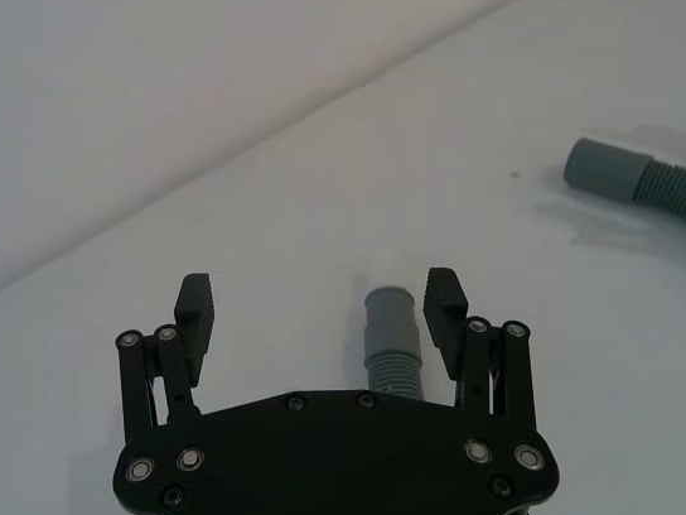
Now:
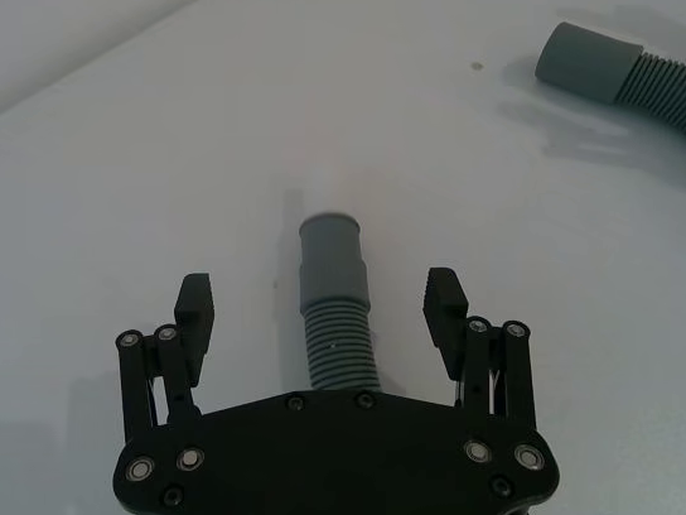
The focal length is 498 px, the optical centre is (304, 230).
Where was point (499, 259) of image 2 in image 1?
[535, 329]
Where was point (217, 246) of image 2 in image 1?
[299, 315]
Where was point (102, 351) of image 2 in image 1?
[209, 392]
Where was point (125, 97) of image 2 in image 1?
[230, 202]
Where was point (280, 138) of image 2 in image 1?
[350, 232]
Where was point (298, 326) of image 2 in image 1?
[363, 378]
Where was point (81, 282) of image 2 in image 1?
hidden
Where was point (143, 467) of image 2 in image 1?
on the gripper
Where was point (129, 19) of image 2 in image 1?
[233, 144]
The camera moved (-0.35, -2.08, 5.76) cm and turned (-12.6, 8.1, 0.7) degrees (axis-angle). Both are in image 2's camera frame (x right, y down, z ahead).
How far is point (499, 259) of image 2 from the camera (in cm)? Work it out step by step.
Same point in image 1: (535, 329)
Lens distortion: small
Corrected for the turn = (535, 329) rotated by (12.6, -8.1, -0.7) degrees = (451, 214)
Disparity in x = 451 - 499 = -48 px
Pixels from centre = 451 - 304 = 147 px
Depth = (focal length * move right - pixels from centre * move ahead) / disparity = (498 * (-0.35) - 147 * 5.76) / (-48) = (-174.3 - 846.72) / (-48) = -1021.02 / (-48) = 21.3 cm
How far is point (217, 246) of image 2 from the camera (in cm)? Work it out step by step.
Same point in image 1: (299, 315)
Lens distortion: small
Corrected for the turn = (299, 315) rotated by (12.6, -8.1, -0.7) degrees = (229, 205)
Disparity in y = 205 - 246 = -41 px
Pixels from centre = 205 - 230 = -25 px
Depth = (focal length * move down - pixels from centre * move ahead) / disparity = (498 * (-2.08) - (-25) * 5.76) / (-41) = (-1035.84 - (-144)) / (-41) = -891.84 / (-41) = 21.8 cm
